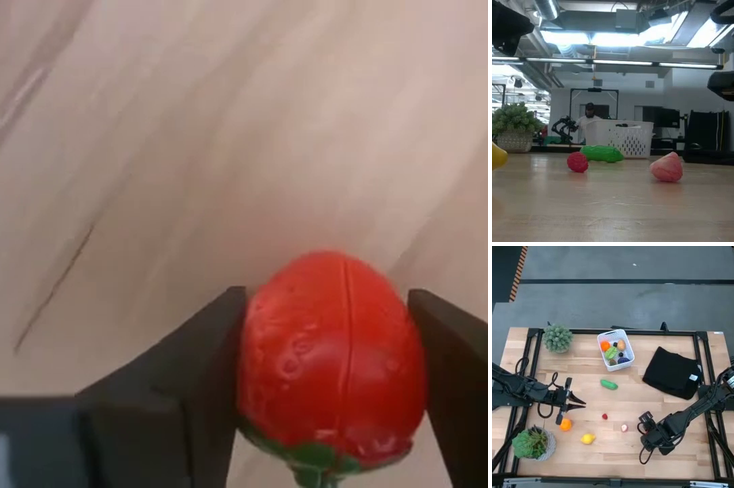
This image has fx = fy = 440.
Q: Tell me how much more distant the surface at column 407, row 258 is than the surface at column 330, row 332.
A) 3.4cm B) 5.0cm C) 2.3cm D) 1.6cm
A: A) 3.4cm
Q: The red strawberry at column 330, row 355: less than 20cm from camera?
A) No B) Yes
A: B) Yes
Q: Distance from camera: which is greater, the surface at column 91, row 252 or the surface at column 371, row 312?
A) the surface at column 91, row 252 B) the surface at column 371, row 312
A: A) the surface at column 91, row 252
Q: How far does the surface at column 130, row 159 lie from the point of view of this shot?
A) 10.8cm B) 22.4cm
A: A) 10.8cm
Q: What distance separates the surface at column 357, row 434 from the camera?
A) 11.9cm B) 7.7cm C) 18.4cm D) 28.4cm
A: B) 7.7cm
